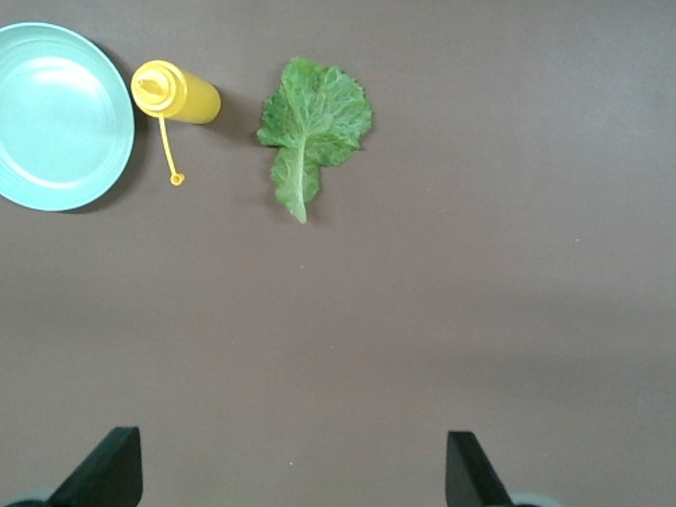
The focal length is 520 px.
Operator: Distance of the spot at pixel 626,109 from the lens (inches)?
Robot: 22.8 in.
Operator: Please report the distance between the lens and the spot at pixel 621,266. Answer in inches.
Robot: 24.3 in.
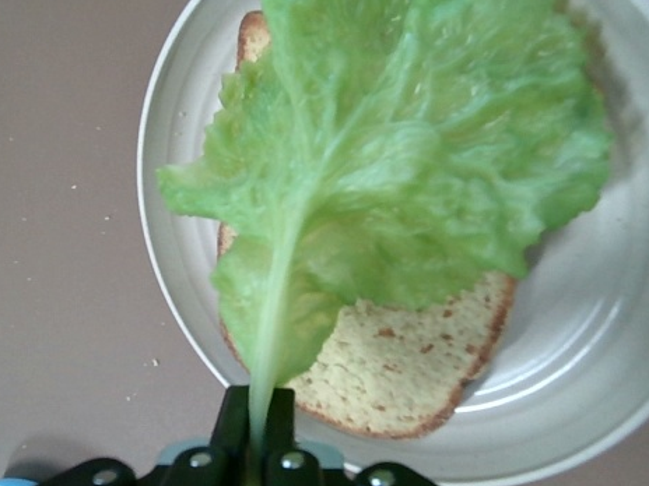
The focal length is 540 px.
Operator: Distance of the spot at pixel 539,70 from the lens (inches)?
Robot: 5.7 in.
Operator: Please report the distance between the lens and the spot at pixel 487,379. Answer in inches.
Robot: 7.7 in.
